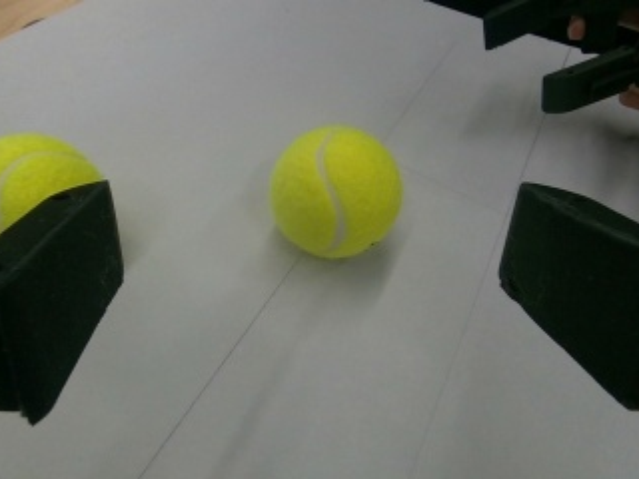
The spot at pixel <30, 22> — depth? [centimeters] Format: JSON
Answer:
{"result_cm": 36.9}
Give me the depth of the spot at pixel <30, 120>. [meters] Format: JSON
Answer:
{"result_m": 0.267}
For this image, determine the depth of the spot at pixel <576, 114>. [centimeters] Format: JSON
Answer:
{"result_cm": 36.2}
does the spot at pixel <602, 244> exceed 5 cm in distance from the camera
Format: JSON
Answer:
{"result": true}
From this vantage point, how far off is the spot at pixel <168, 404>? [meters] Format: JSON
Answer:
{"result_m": 0.179}
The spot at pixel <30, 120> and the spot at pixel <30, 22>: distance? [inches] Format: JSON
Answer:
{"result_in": 6.8}
